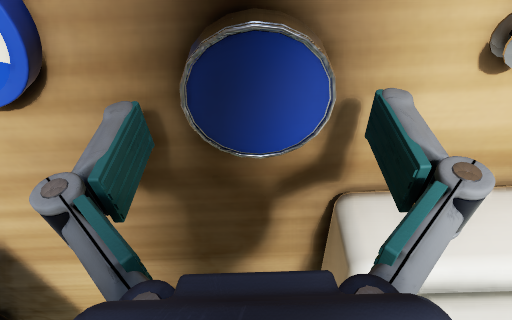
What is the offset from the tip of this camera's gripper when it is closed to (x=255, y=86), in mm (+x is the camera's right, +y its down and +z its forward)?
(-1, -14, 3)

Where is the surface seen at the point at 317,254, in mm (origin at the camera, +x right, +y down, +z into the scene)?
(55, 84, 276)

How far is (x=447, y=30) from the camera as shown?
0.450 feet

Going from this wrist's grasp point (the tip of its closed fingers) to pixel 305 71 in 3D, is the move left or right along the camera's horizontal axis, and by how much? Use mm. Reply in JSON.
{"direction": "right", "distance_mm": 21}

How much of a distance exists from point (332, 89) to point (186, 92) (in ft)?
0.21

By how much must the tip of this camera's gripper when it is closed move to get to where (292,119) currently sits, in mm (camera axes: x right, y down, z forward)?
(17, -1, 15)

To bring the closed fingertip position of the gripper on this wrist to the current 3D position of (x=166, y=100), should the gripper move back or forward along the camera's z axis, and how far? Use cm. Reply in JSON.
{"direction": "forward", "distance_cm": 2.7}

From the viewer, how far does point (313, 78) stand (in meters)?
0.14

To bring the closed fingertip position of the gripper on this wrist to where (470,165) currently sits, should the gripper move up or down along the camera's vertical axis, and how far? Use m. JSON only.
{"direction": "down", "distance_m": 0.020}

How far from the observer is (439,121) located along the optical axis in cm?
17.3

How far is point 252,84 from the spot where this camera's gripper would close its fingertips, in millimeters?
15

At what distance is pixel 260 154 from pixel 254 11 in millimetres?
71

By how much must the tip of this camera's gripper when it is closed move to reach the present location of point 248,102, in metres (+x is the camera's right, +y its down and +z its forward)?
(-0.004, -0.008, 0.008)

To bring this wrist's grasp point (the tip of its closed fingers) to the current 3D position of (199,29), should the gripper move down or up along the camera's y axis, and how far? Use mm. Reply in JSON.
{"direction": "up", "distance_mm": 39}

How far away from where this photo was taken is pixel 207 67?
13.1 cm

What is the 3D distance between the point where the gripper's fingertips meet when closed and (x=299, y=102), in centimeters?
2.3

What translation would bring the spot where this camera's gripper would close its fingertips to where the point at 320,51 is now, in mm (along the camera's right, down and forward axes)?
(26, -26, -10)

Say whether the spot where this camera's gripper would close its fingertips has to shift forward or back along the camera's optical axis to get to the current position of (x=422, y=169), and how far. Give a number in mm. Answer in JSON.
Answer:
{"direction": "back", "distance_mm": 41}

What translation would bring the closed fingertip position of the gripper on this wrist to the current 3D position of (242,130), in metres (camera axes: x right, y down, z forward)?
(-0.007, 0.004, 0.020)

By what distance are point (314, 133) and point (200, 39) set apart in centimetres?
6.9
